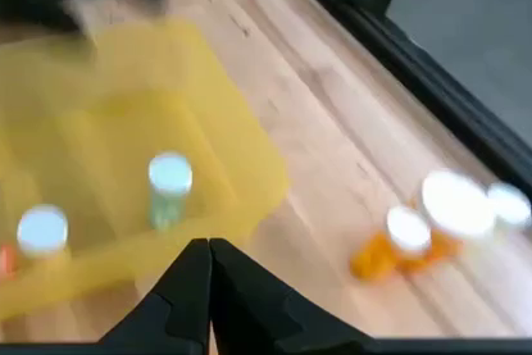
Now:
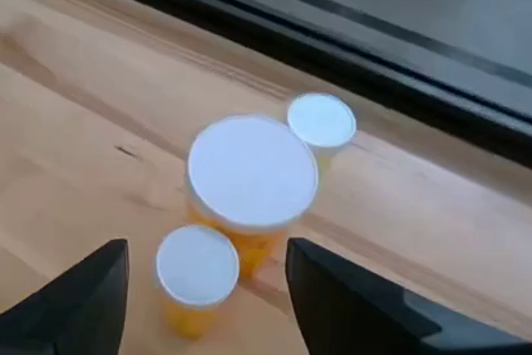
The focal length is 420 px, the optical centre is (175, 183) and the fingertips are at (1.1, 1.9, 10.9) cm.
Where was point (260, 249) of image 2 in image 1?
[437, 249]
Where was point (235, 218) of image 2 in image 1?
[439, 219]
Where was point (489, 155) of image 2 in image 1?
out of view
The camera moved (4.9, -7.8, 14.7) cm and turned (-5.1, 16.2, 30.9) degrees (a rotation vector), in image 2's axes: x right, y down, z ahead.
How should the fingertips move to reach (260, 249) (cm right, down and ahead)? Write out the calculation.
Match in image 1: (437, 249)
Lens distortion: small
Without the rotation = (437, 249) rotated by (5.1, -16.2, -30.9) degrees = (287, 109)
Shift in y = 109 - 249 = -140 px
Pixels from centre = 109 - 183 = -74 px
Depth = (focal length · move down - pixels from centre · move ahead) / shift = (420 · (-7.8) - (-74) · 14.7) / (-140) = (-3276 - (-1087.8)) / (-140) = -2188.2 / (-140) = 15.6 cm
Right of the camera = (x - centre x) · depth / focal length = (260 - 175) · 15.6 / 420 = 3.2 cm
Down from the camera = (y - centre y) · depth / focal length = (249 - 183) · 15.6 / 420 = 2.5 cm
Offset = (right, down, depth) - fingertips = (3.2, 2.5, 15.6) - (1.1, 1.9, 10.9) = (2.1, 0.6, 4.7) cm
Would the fingertips close on that exact spot? no
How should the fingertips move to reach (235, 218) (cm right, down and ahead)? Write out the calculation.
Match in image 1: (439, 219)
Lens distortion: small
Without the rotation = (439, 219) rotated by (5.1, -16.2, -30.9) degrees = (276, 85)
Shift in y = 85 - 218 = -133 px
Pixels from centre = 85 - 183 = -98 px
Depth = (focal length · move down - pixels from centre · move ahead) / shift = (420 · (-7.8) - (-98) · 14.7) / (-133) = (-3276 - (-1440.6)) / (-133) = -1835.4 / (-133) = 13.8 cm
Right of the camera = (x - centre x) · depth / focal length = (235 - 175) · 13.8 / 420 = 2.0 cm
Down from the camera = (y - centre y) · depth / focal length = (218 - 183) · 13.8 / 420 = 1.1 cm
Offset = (right, down, depth) - fingertips = (2.0, 1.1, 13.8) - (1.1, 1.9, 10.9) = (0.9, -0.8, 2.9) cm
Would the fingertips close on that exact spot? no
